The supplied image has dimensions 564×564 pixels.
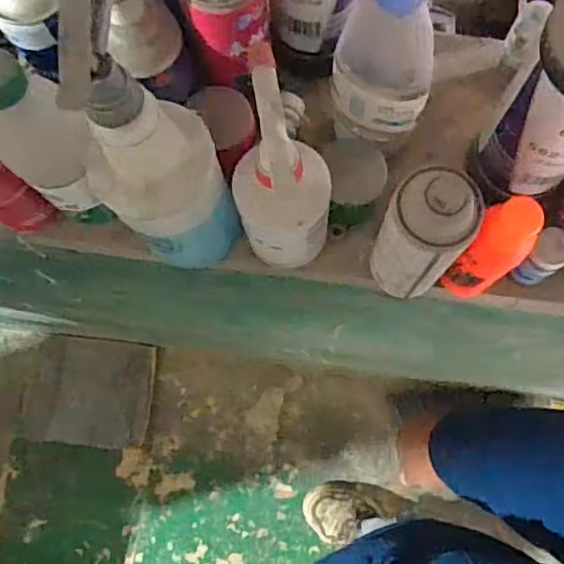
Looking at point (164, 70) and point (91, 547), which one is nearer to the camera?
point (164, 70)

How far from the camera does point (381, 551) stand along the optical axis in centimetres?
49.8

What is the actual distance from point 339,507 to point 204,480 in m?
0.341

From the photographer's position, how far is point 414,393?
61.03 inches

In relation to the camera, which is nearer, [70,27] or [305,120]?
[70,27]

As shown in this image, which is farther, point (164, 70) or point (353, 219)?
point (353, 219)

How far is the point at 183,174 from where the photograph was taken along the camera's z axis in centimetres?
41.4

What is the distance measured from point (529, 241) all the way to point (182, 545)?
1.351 metres

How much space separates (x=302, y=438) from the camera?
1.549 metres

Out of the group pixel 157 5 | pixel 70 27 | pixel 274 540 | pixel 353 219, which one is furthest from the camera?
pixel 274 540

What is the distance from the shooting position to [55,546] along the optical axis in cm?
162.7

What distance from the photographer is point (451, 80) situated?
0.615 metres

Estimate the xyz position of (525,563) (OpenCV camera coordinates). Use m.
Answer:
(0.153, 0.177, 0.394)

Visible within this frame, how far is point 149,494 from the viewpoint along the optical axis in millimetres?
1552

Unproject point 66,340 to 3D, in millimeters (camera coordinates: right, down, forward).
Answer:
(-547, 147, 1659)

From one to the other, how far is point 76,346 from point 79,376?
7.7 centimetres

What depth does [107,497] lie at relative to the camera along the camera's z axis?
163.3 centimetres

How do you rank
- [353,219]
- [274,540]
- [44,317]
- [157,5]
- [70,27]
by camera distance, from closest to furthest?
1. [70,27]
2. [157,5]
3. [353,219]
4. [44,317]
5. [274,540]

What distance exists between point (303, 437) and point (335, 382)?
152 millimetres

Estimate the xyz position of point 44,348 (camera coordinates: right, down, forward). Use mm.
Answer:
(-605, 168, 1672)

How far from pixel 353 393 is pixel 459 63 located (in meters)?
1.071

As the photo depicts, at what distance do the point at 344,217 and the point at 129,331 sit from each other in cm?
92.6

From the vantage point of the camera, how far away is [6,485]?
163.3cm
